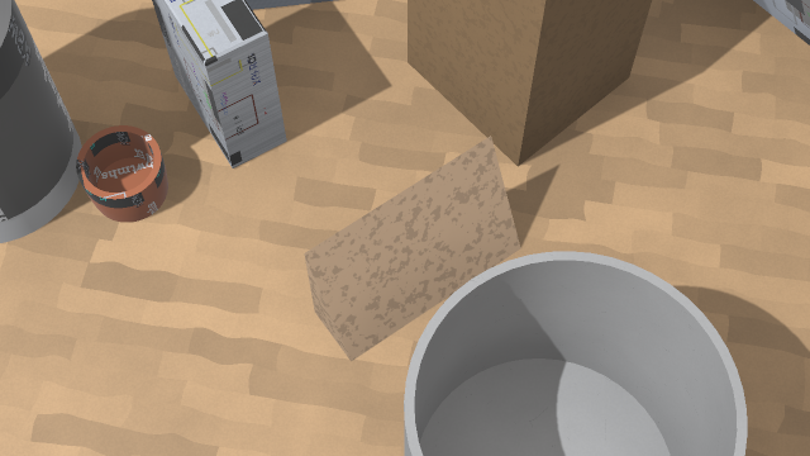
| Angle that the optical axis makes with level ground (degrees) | 64 |
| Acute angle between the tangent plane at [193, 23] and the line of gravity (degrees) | 90 |
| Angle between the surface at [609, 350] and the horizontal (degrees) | 90 |
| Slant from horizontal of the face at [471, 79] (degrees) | 90 |
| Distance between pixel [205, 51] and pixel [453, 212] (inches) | 3.8 |
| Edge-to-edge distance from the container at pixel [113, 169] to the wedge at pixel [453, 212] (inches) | 2.8 |
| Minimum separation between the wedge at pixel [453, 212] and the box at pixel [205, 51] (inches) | 2.5 |
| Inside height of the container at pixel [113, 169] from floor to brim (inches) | 0.7 |
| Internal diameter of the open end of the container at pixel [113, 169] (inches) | 1.0 |
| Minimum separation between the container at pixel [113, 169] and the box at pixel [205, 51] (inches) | 0.8 |
